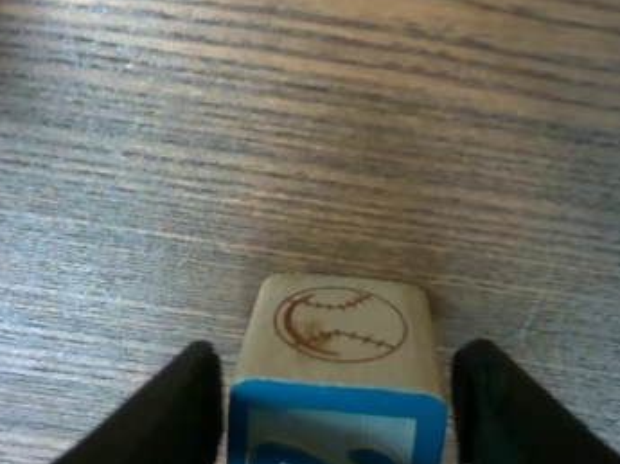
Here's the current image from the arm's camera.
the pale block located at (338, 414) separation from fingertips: 17 mm.
